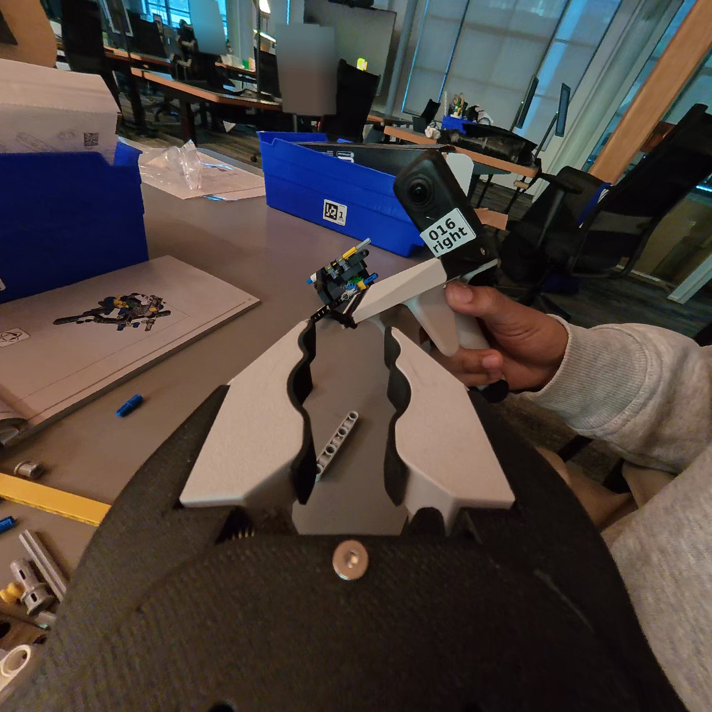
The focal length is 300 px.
Measure how far point x=96, y=456 and the light grey holed lego beam at x=337, y=441 are from each other. No need to be exact. Around 13 centimetres.
Distance from camera to the small black lego assembly at x=341, y=277: does it exceed 14 centimetres? Answer yes or no. Yes.
Can you tell how far the open instruction booklet at x=115, y=327 is from the camera? No need to be exact. Around 23 centimetres.
How far does the blue pin at x=129, y=405 sit from the open instruction booklet at x=115, y=327? No need to be exact. Around 9 centimetres.
Depth to point x=195, y=231, please. No need to be exact. Around 39 centimetres.
Could you check which is nearer to the camera, point x=638, y=20 or point x=320, y=3? Point x=638, y=20.
At what distance from the camera does the grey table at x=231, y=239 appear? No need to be exact. Around 40 centimetres.
